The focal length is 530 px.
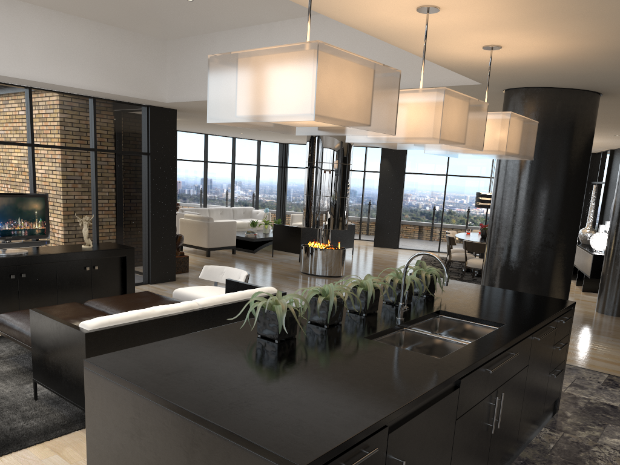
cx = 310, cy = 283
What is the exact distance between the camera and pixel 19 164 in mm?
6784

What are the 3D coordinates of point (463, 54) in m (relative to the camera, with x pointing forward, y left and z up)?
(3.69, -1.06, 1.58)

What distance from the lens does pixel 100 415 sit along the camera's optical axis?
217 centimetres

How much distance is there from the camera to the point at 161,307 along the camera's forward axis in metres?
4.13

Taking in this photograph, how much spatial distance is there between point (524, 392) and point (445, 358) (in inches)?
40.3

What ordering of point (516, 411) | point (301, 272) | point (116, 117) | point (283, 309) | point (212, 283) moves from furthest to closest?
point (301, 272) > point (212, 283) > point (116, 117) > point (516, 411) > point (283, 309)

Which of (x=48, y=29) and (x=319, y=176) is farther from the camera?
(x=319, y=176)

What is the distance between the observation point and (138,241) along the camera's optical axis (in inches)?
328

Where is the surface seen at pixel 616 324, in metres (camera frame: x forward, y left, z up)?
(7.65, -4.39, -0.59)

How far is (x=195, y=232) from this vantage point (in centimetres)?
1159

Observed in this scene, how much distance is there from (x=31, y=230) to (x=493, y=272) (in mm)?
5405

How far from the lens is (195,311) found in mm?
4264

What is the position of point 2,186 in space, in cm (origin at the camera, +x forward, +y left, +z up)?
(667, 384, 121)

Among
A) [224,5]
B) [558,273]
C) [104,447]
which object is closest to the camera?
[104,447]

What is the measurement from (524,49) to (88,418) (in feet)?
11.0

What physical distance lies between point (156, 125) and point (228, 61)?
6622mm

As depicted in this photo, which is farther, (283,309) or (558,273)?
(558,273)

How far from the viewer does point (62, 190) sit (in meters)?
7.27

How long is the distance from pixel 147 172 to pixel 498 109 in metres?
5.08

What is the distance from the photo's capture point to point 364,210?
15.9 meters

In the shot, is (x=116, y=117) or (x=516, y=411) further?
(x=116, y=117)

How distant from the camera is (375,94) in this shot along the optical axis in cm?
204

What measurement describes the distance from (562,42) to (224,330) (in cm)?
265
